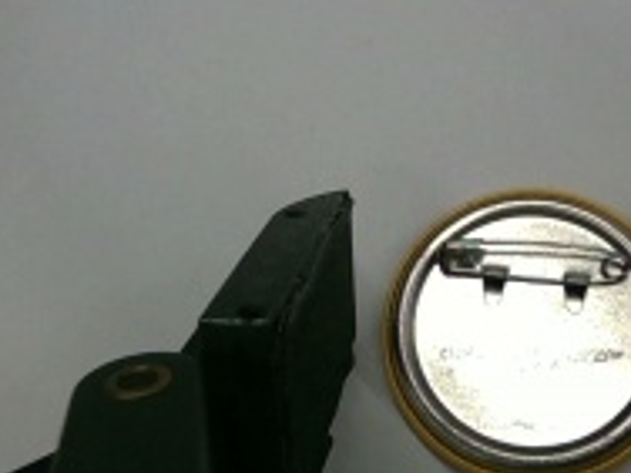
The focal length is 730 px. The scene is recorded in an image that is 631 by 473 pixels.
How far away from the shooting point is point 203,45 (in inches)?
5.65

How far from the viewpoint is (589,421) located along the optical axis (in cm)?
9.6

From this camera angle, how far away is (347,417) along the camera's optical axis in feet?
0.35

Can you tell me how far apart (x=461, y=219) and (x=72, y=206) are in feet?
0.22

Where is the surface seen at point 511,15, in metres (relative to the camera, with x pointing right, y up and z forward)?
(0.036, 0.041, 0.130)

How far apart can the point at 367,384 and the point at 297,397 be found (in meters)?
0.04

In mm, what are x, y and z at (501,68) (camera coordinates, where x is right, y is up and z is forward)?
(33, 30, 126)

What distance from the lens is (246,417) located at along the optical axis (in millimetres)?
70

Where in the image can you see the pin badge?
(528,337)

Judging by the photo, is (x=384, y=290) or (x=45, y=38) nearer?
(x=384, y=290)

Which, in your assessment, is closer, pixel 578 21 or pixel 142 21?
pixel 578 21

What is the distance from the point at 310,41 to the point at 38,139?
52mm

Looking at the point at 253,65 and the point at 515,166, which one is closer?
the point at 515,166

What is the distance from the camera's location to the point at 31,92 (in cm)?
14.8

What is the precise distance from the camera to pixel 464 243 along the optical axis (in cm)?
11.0

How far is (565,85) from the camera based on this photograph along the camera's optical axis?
12.1 cm

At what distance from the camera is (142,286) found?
0.411ft

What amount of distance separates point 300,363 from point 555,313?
0.05 metres
